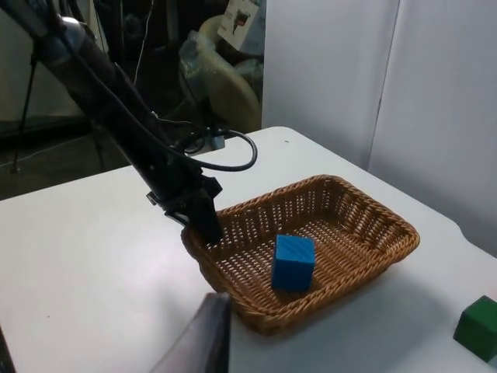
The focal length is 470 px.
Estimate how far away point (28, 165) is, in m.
2.520
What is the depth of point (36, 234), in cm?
75.6
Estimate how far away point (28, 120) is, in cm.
261.4
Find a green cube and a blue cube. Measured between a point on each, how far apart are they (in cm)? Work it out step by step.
Green cube: at (480, 328), depth ≈ 57.6 cm
Blue cube: at (293, 263), depth ≈ 61.6 cm
Offset in the image plane ≈ 23.2 cm
Depth offset = 61.6 − 57.6 = 4.0 cm
Distance = √(offset in the image plane² + depth offset²) = √(23.2² + 4.0²) = 23.5 cm
